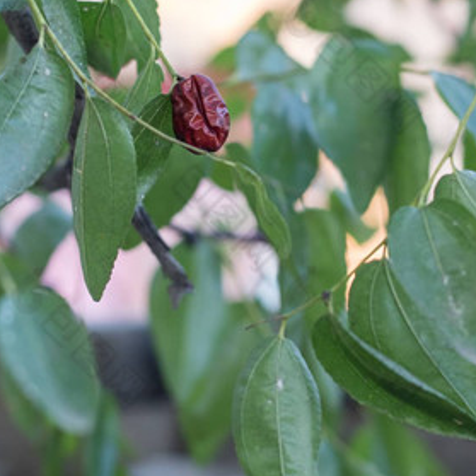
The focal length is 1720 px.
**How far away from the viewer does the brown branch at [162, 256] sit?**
50.7cm.

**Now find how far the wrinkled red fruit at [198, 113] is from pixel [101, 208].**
6.5cm.

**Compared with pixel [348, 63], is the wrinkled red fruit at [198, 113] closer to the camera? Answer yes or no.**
Yes.

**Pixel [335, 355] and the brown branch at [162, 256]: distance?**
5.8cm.

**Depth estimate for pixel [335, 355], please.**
50.5cm.

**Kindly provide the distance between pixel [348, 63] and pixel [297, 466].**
23.5cm.

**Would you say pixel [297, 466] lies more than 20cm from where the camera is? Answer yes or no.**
Yes.

